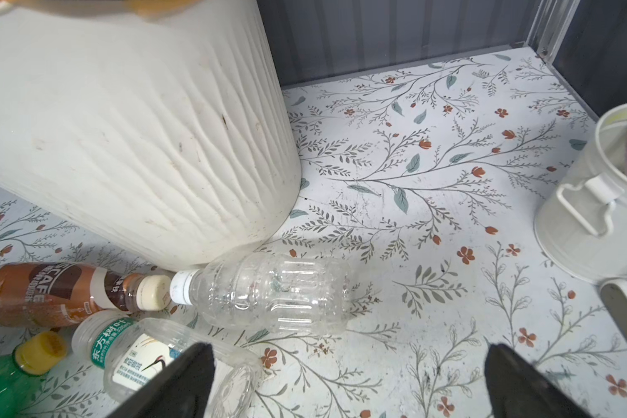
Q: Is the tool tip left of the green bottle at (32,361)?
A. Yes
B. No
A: B. No
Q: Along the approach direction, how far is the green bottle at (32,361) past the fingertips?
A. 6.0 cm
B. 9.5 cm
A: B. 9.5 cm
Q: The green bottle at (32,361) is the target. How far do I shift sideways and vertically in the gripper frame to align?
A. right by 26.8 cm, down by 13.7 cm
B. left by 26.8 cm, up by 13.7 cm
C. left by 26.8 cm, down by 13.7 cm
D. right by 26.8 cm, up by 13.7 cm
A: C. left by 26.8 cm, down by 13.7 cm
